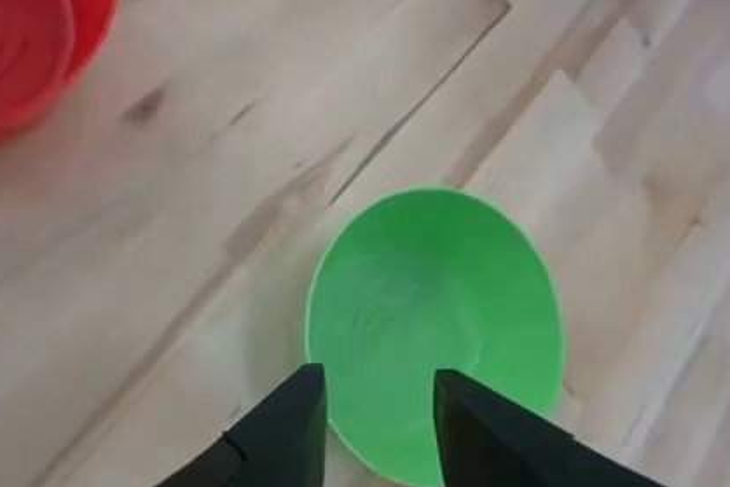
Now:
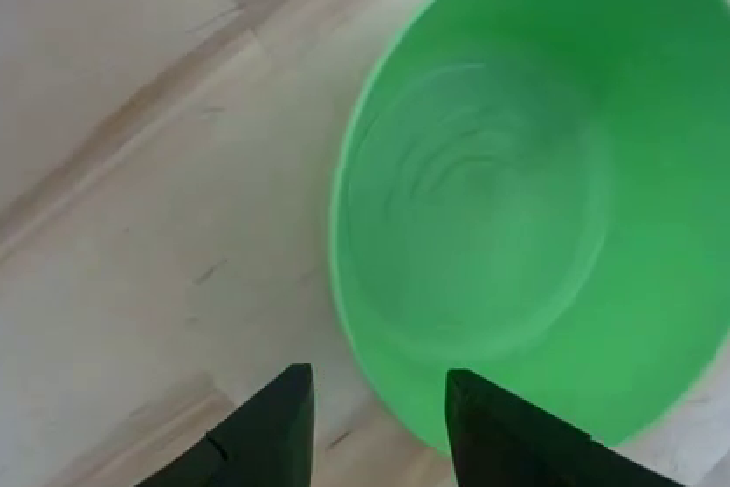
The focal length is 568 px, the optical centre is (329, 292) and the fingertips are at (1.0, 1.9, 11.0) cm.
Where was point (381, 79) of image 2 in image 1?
[322, 270]
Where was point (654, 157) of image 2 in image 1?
[487, 294]
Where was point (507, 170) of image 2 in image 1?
[409, 318]
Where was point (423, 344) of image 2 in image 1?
[386, 430]
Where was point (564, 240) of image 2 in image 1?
[456, 353]
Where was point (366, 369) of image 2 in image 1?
[346, 448]
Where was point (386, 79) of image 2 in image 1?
[325, 270]
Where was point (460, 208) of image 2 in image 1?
[386, 344]
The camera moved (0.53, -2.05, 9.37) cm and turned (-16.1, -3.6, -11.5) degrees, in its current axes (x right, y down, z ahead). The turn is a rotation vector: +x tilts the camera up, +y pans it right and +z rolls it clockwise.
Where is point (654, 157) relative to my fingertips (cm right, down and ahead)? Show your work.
Match in image 1: (487, 294)
Lens distortion: small
Corrected for the turn = (487, 294) rotated by (16.1, 3.6, 11.5) degrees = (545, 167)
Disparity in x = 545 − 654 = -109 px
Pixels from centre = 545 − 329 = 216 px
Depth = (focal length × move right − pixels from centre × move ahead) ÷ disparity = (568 × 0.53 − 216 × 9.37) ÷ (-109) = (301.04 − 2023.92) ÷ (-109) = -1722.88 ÷ (-109) = 15.8 cm
Right of the camera = (x − centre x) × depth ÷ focal length = (654 − 329) × 15.8 ÷ 568 = 9.0 cm
Down from the camera = (y − centre y) × depth ÷ focal length = (157 − 292) × 15.8 ÷ 568 = -3.8 cm
Offset = (right, down, depth) − fingertips = (9.0, -3.8, 15.8) − (1.0, 1.9, 11.0) = (8.0, -5.7, 4.8) cm
Between the fingers? no
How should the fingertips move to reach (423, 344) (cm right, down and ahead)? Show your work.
Match in image 1: (386, 430)
Lens distortion: small
Corrected for the turn = (386, 430) rotated by (16.1, 3.6, 11.5) degrees = (408, 281)
Disparity in y = 281 − 344 = -63 px
Pixels from centre = 281 − 292 = -11 px
Depth = (focal length × move down − pixels from centre × move ahead) ÷ disparity = (568 × (-2.05) − (-11) × 9.37) ÷ (-63) = (-1164.4 − (-103.07)) ÷ (-63) = -1061.33 ÷ (-63) = 16.8 cm
Right of the camera = (x − centre x) × depth ÷ focal length = (423 − 329) × 16.8 ÷ 568 = 2.8 cm
Down from the camera = (y − centre y) × depth ÷ focal length = (344 − 292) × 16.8 ÷ 568 = 1.5 cm
Offset = (right, down, depth) − fingertips = (2.8, 1.5, 16.8) − (1.0, 1.9, 11.0) = (1.8, -0.4, 5.8) cm
Between the fingers? no
